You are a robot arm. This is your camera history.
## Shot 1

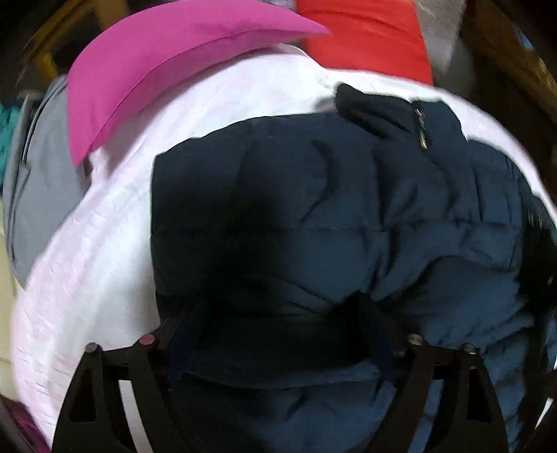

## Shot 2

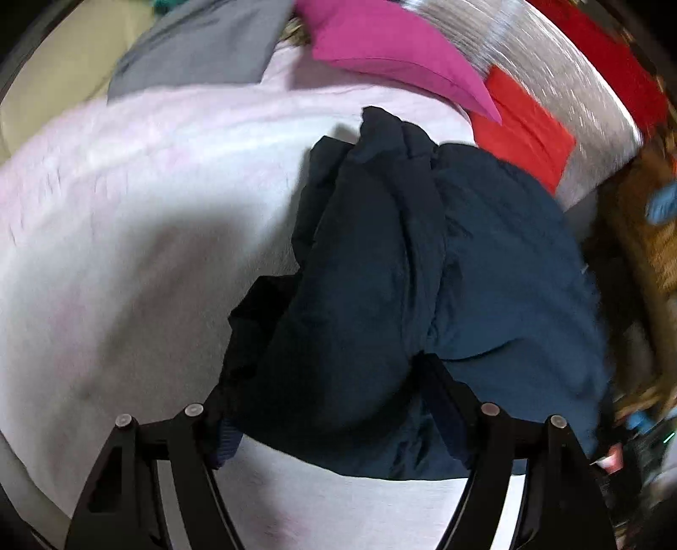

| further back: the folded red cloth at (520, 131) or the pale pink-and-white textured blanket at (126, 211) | the folded red cloth |
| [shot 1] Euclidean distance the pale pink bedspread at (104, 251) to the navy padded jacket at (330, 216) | 222mm |
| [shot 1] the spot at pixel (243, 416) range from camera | 86mm |
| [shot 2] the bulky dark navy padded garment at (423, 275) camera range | 114mm |
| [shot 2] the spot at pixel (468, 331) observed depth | 127mm |
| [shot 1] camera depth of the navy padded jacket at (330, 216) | 120mm |
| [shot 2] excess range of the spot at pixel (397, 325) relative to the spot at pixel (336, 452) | 20mm |
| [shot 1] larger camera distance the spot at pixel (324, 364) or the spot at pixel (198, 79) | the spot at pixel (198, 79) |
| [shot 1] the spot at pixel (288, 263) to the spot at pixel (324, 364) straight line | 54mm |
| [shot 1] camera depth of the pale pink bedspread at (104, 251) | 172mm |
